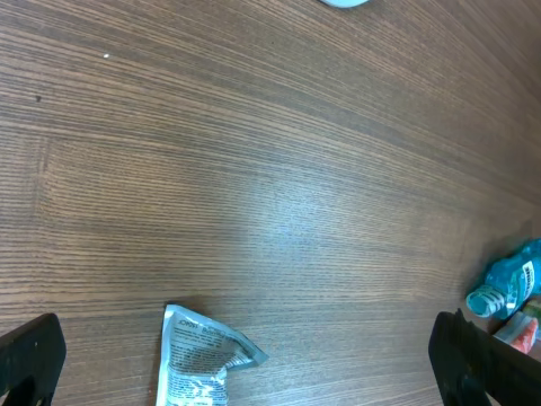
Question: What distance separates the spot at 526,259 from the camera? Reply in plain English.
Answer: Seen from the camera, the spot at 526,259 lies at a depth of 19.2 inches.

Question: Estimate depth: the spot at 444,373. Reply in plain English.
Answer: From the viewpoint of this photo, the spot at 444,373 is 3.6 inches away.

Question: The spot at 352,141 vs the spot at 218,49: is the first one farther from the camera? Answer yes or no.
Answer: Yes

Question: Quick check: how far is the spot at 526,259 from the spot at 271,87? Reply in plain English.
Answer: Going straight from the spot at 526,259 to the spot at 271,87 covers 17.1 inches.

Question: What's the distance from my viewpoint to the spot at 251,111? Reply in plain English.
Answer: The estimated depth of the spot at 251,111 from the camera is 9.8 inches.

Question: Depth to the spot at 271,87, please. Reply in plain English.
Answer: The distance from the camera to the spot at 271,87 is 10.0 inches.

